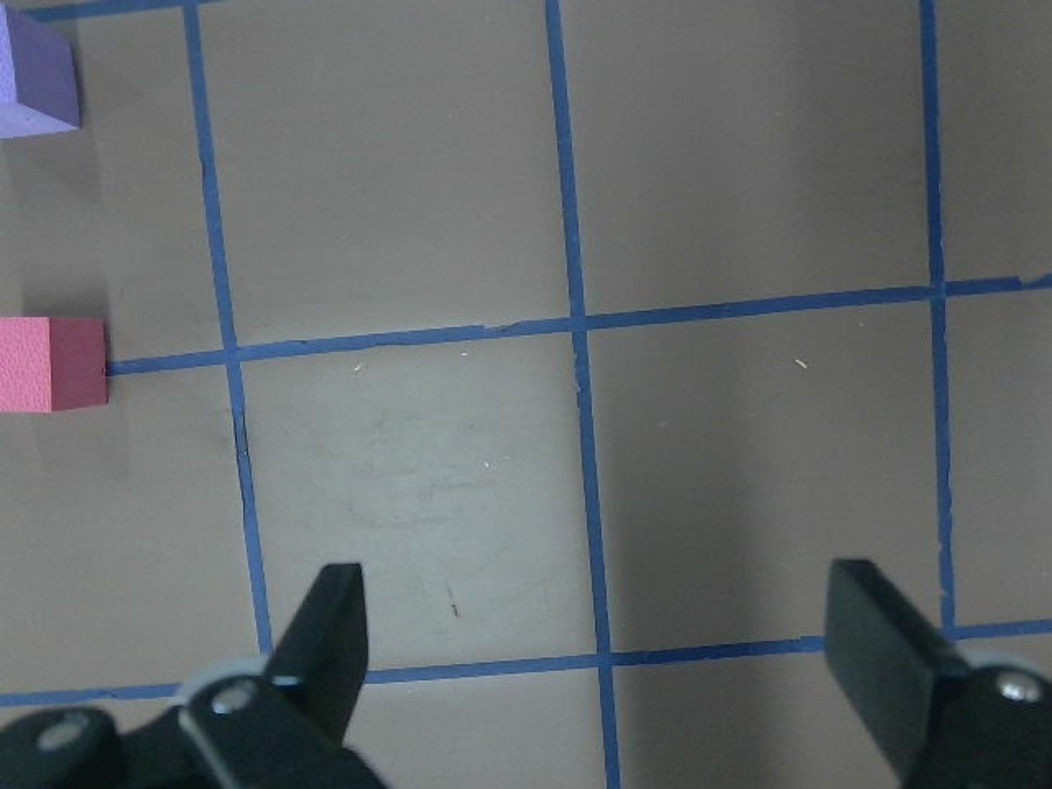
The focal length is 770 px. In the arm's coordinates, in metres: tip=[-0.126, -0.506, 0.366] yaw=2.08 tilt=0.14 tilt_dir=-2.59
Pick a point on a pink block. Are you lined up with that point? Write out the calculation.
Pink block: at (53, 357)
Going straight down, the gripper lands at: (572, 410)
Error right in the image ≈ -0.322 m
Error up in the image ≈ 0.041 m
Image right, in the arm's axes = (cos(yaw), sin(yaw)) = (cos(2.08), sin(2.08)) = (-0.487, 0.873)
Image up, in the arm's axes = (-sin(yaw), cos(yaw)) = (-0.873, -0.487)
Move = error right · image right + error up · image up = -0.322 · (-0.487, 0.873) + 0.041 · (-0.873, -0.487) = (0.121, -0.301) m
Target = tip + move = (-0.126, -0.506) + (0.121, -0.301) = (-0.005, -0.807) m
Distance to move = √(0.121² + (-0.301)²) = 0.324 m
Lined up (within 0.02 m)? 0.324 ≥ 0.02, so no
